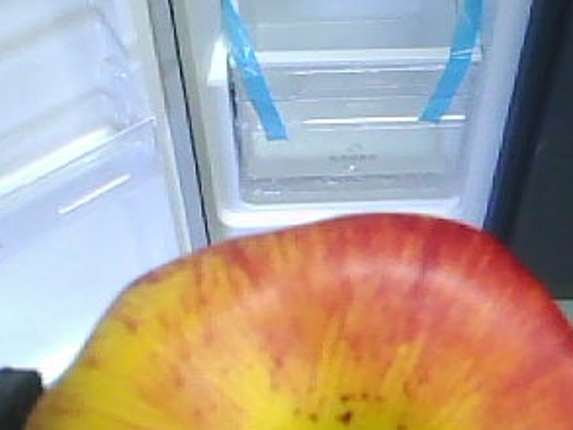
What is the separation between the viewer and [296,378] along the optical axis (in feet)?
0.32

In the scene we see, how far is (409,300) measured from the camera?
0.10 meters

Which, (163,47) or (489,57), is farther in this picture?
(489,57)

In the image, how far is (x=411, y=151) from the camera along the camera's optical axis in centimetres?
123.4

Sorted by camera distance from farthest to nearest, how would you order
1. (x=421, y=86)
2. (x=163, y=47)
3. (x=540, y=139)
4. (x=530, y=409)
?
1. (x=421, y=86)
2. (x=540, y=139)
3. (x=163, y=47)
4. (x=530, y=409)

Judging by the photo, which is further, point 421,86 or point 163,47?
point 421,86

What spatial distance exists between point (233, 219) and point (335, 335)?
1.14 meters

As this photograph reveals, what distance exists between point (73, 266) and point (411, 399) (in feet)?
3.29

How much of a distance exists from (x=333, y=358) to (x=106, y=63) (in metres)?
0.82

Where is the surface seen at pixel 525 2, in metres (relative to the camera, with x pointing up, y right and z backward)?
(0.222, 0.249, -0.997)

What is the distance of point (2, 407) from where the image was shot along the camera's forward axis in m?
0.11

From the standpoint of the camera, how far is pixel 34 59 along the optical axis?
33.00 inches

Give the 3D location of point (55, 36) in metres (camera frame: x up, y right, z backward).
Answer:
(0.153, -0.196, -0.833)

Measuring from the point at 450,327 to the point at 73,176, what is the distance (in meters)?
0.84

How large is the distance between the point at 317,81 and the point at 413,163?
0.20 meters

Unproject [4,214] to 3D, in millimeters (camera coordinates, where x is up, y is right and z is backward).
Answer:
(1, -251, -880)

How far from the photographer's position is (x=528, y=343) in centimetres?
10.0

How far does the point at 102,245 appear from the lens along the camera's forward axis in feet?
3.53

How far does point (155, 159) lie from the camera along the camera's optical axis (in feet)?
3.15

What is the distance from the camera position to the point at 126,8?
0.84 meters

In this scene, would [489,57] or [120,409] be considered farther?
[489,57]

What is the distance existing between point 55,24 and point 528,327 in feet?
2.54

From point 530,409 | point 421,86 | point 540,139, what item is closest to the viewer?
point 530,409
